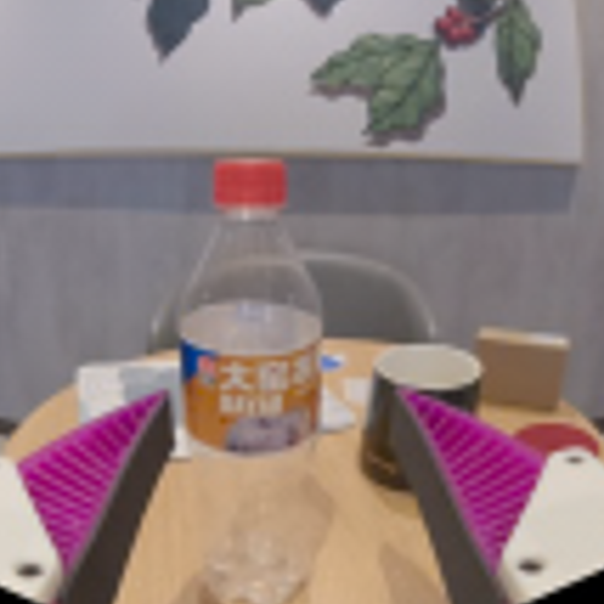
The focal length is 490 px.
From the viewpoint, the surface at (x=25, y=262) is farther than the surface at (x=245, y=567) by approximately 1.1 metres.
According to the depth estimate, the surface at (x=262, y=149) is 1.3 metres from the camera.
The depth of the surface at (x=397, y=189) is 1.4 metres.
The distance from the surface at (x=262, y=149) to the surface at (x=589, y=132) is 1.1 metres.
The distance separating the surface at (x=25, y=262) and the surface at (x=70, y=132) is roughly 0.4 metres.
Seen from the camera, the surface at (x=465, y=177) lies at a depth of 1.4 metres.
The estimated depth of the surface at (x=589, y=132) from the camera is 1.3 metres.
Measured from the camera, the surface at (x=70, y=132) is 1.2 metres away.
